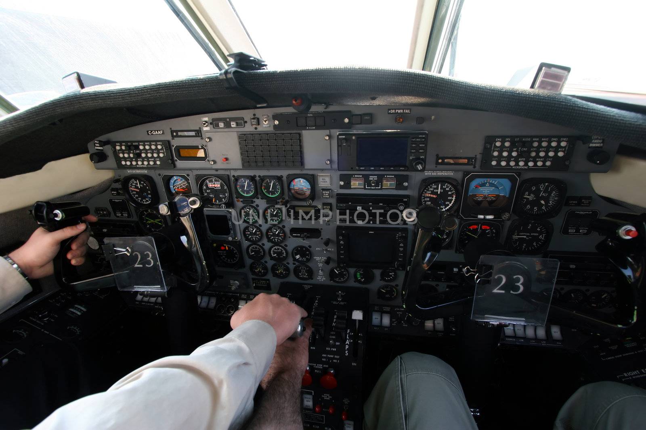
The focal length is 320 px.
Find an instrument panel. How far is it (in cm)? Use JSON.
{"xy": [360, 191], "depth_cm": 68.5}
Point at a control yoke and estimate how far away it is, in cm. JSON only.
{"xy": [424, 249], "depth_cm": 51.8}
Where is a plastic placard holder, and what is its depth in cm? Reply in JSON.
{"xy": [513, 289], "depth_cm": 48.8}
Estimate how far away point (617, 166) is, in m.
0.56
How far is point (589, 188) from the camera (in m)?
0.60
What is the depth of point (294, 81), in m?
0.45
